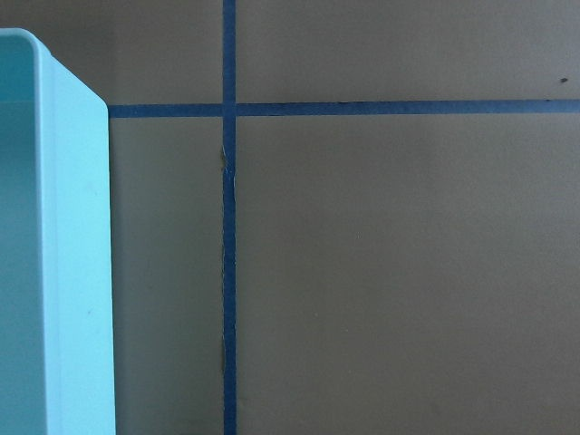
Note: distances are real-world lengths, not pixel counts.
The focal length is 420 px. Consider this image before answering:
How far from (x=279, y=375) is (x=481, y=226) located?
7.77 inches

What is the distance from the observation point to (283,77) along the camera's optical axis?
0.330m

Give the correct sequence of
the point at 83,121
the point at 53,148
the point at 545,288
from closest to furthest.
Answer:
the point at 53,148, the point at 83,121, the point at 545,288

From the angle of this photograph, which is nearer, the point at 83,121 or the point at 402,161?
the point at 83,121

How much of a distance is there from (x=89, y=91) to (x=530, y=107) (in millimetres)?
328

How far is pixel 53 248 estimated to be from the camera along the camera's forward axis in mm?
233

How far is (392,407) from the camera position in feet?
1.078

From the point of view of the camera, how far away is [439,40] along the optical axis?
32.8cm

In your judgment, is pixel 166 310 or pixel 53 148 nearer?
pixel 53 148

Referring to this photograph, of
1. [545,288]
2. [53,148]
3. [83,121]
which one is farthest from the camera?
[545,288]

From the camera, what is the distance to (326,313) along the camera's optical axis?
33.0 cm

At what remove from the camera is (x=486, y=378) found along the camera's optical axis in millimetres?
328

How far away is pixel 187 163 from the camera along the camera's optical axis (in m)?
0.332

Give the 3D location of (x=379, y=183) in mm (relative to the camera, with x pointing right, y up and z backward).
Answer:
(69, 26, -329)

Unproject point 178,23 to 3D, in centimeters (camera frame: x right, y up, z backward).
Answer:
(-8.9, 15.3, -33.2)

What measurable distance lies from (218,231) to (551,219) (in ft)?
0.855

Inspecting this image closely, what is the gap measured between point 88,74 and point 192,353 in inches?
9.32

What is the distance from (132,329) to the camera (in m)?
0.332

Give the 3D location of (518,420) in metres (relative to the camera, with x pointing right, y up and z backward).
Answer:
(0.178, -0.161, -0.327)

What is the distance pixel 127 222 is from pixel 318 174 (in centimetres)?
15.6

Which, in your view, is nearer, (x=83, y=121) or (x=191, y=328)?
(x=83, y=121)

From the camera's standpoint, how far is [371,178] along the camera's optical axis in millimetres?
329

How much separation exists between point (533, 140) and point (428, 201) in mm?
95
